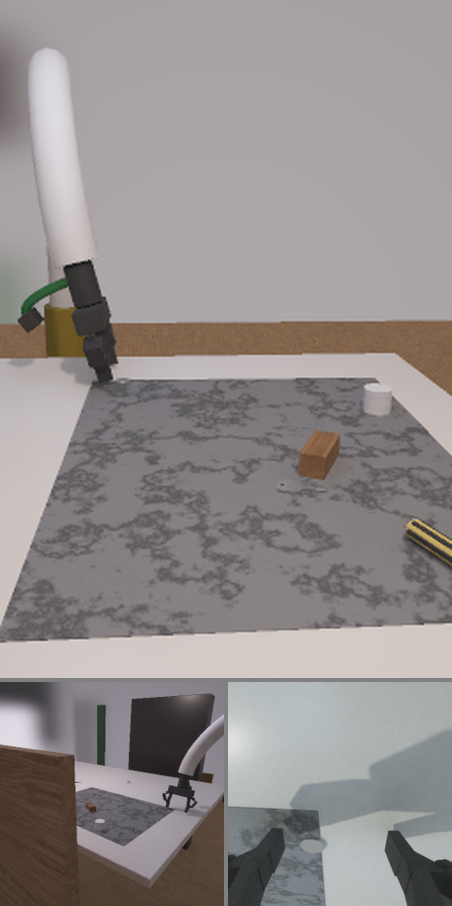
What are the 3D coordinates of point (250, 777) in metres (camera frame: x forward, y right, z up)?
(0.087, -0.056, 0.011)

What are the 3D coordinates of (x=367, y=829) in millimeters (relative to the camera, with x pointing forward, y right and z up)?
(116, 22, -28)

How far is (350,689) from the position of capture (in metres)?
0.059

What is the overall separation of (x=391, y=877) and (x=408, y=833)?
8.0 centimetres

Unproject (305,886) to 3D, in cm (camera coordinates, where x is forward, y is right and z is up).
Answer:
(19.1, -4.5, -12.0)

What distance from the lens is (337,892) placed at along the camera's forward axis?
20.3 cm

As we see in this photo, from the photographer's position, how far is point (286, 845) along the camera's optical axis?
13.2 cm

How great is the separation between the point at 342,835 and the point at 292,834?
0.140 feet

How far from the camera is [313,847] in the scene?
0.425 feet

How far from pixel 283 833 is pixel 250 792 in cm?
4.6

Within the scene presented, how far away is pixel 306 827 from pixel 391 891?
0.511ft

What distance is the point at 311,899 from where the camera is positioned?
0.223m

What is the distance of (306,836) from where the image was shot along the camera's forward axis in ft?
0.404

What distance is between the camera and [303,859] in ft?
0.484

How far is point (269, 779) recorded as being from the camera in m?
0.088

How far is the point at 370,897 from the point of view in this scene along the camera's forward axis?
21.1 cm
